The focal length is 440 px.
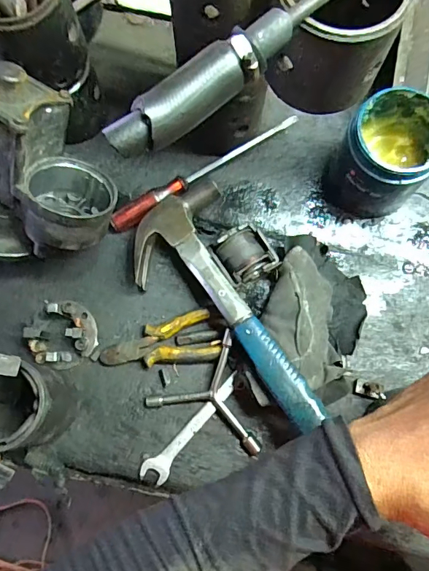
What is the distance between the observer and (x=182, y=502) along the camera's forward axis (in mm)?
248

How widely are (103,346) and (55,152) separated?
20.0 centimetres

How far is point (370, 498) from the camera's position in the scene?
0.690 feet

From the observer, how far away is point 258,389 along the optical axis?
1.375 ft

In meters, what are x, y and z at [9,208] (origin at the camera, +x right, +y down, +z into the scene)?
(-0.188, -0.070, 0.413)

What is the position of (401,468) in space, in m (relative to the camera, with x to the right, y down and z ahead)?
(0.092, 0.090, 0.212)

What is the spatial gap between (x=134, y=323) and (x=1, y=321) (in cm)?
14.6

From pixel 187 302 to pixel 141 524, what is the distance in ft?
0.897

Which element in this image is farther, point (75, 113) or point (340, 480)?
point (75, 113)

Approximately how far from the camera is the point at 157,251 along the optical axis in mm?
500

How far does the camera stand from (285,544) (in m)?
0.221

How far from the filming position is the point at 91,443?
0.455 m

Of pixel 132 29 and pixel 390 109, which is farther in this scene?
pixel 132 29

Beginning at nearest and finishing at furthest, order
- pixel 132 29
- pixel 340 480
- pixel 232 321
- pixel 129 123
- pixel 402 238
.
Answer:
pixel 340 480 → pixel 129 123 → pixel 232 321 → pixel 402 238 → pixel 132 29

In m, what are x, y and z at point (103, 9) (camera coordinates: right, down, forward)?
(-0.129, -0.323, 0.532)

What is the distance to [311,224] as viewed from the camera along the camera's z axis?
1.621 ft

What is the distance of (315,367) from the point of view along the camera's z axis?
431 millimetres

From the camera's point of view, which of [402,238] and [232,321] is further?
[402,238]

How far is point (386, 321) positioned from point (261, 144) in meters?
0.246

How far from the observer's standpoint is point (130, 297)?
0.493 meters

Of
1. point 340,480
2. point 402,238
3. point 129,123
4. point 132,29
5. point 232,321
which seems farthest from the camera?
point 132,29

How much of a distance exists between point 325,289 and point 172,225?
0.175m

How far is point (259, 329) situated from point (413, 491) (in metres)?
0.231
